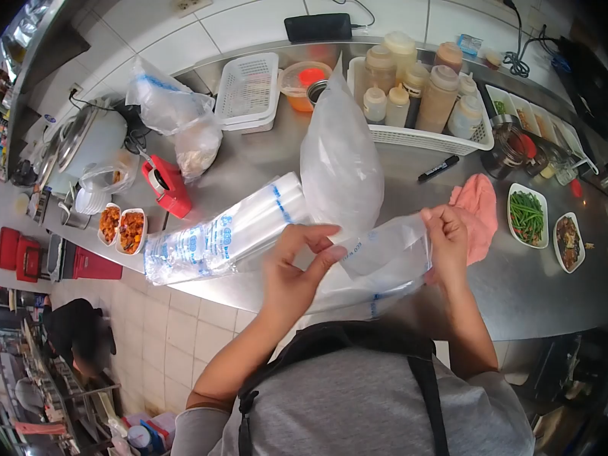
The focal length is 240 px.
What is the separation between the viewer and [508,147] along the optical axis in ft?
1.173

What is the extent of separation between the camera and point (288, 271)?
23.8cm

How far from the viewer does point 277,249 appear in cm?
23.9

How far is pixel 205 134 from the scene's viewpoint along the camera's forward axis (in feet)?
1.552

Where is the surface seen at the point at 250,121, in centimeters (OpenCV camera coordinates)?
(-12.6, -25.8, 51.2)

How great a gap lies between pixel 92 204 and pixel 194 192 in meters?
0.495

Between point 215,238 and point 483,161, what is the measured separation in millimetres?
704

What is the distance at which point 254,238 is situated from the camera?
49.4cm

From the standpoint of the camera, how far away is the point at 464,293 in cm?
27.4

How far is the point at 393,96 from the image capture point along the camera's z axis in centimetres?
39.3

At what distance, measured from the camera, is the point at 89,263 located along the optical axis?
4.244 feet

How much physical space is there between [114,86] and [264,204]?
962mm

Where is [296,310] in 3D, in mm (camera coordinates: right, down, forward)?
(-8, 89, 243)

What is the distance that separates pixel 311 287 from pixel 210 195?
54.3 centimetres

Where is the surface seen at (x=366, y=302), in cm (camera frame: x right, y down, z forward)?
(12.3, 14.6, 43.6)

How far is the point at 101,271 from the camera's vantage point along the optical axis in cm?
141.0

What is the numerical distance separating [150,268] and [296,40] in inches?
28.45
